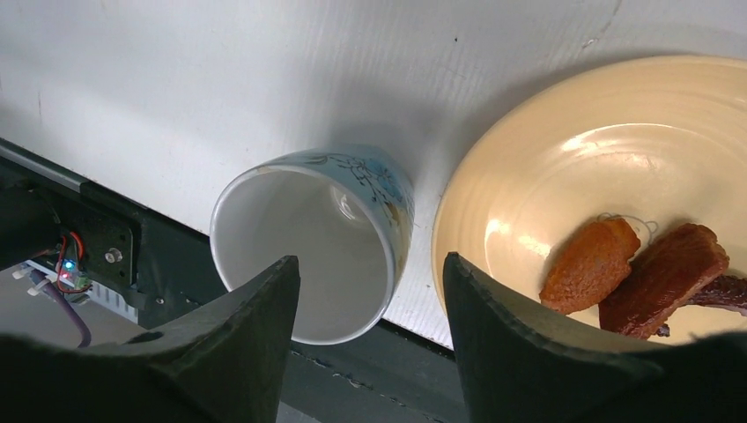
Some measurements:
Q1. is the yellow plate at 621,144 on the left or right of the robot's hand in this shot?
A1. right

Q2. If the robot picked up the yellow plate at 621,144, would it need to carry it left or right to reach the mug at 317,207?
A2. left

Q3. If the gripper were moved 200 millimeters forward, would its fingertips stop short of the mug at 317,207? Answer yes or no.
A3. No

